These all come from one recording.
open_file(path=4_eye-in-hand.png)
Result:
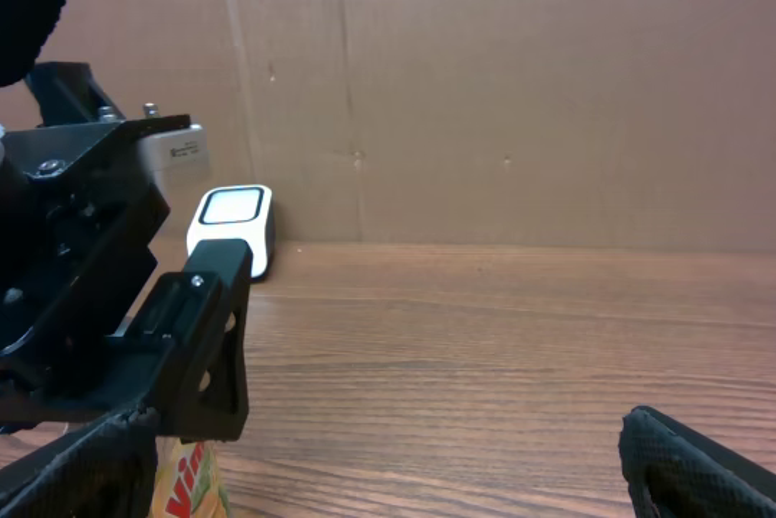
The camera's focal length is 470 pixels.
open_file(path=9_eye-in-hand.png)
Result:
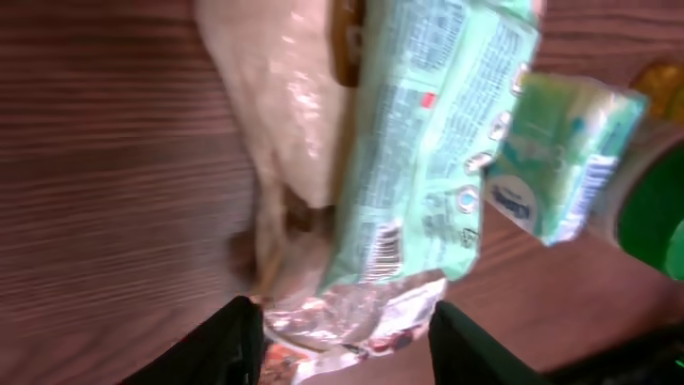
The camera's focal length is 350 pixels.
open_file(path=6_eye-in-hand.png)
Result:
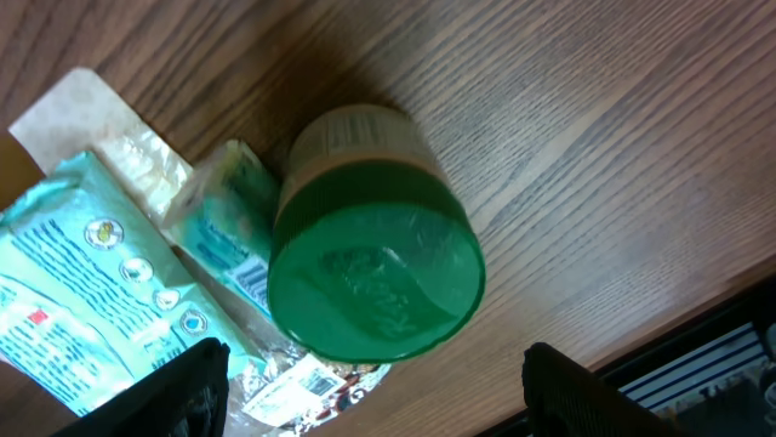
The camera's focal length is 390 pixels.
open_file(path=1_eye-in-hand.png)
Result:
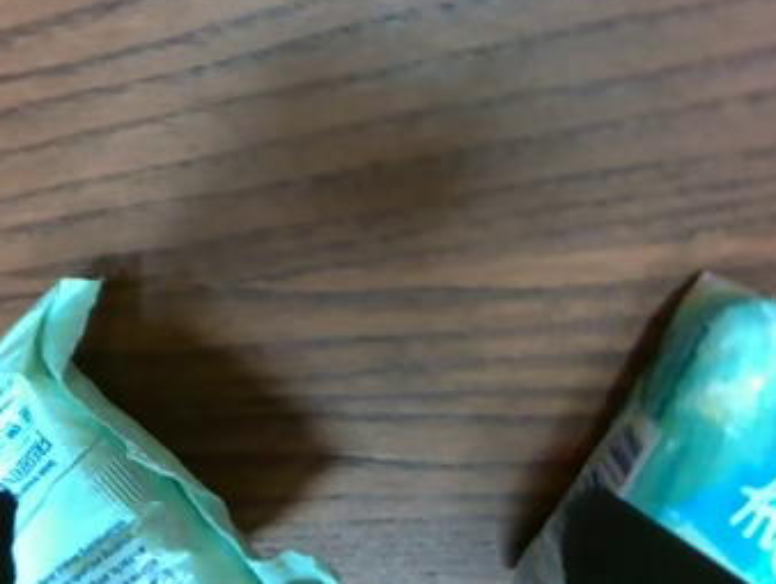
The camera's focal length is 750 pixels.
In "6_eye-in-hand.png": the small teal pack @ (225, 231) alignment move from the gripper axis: Left 5.5 cm, up 1.0 cm.
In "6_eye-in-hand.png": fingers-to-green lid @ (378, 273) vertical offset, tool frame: Up 0.9 cm.
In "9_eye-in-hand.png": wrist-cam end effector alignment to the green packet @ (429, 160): Right 3.4 cm, up 2.5 cm.
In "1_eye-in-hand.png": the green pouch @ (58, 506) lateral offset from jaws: Left 4.1 cm.
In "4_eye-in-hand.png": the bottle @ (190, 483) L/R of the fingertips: Left.
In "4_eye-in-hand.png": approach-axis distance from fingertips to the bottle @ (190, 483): 6.9 cm.
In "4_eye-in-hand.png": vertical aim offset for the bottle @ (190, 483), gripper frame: Down 10.0 cm.
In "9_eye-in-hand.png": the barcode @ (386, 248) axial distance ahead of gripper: 4.4 cm.
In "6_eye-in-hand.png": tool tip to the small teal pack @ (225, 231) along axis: 4.9 cm.
